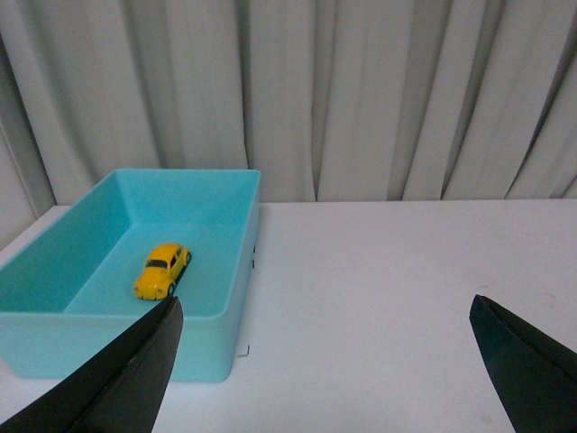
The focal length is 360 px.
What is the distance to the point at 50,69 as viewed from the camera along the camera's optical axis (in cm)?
52.4

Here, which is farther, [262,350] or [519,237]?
[519,237]

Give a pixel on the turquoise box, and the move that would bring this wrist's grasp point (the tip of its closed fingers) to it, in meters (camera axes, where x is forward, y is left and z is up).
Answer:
[230, 308], offset (0.215, 0.060, -0.055)

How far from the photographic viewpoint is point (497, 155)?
61.1cm

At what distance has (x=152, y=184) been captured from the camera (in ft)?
1.90

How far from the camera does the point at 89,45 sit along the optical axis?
51.8 centimetres

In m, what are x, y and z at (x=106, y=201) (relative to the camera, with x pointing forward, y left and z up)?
(0.553, 0.280, 0.031)

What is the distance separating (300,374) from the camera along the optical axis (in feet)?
1.21

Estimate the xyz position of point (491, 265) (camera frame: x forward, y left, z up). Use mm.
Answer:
(528, -301, -65)

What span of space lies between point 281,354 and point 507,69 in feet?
1.72

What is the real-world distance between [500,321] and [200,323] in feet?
0.81

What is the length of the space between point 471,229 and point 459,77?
25.8 centimetres

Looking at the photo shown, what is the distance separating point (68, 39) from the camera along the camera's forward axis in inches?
20.30

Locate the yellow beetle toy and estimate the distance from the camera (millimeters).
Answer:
[163,269], 447 millimeters

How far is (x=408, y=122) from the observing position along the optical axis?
1.944 feet

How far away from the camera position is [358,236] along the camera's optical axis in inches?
23.74

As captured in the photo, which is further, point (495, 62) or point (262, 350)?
point (495, 62)

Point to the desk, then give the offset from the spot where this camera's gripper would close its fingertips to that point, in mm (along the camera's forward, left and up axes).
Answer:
(388,289), offset (376, -124, -68)

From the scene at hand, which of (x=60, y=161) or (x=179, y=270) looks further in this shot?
(x=60, y=161)

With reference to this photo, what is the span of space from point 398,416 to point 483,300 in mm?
290
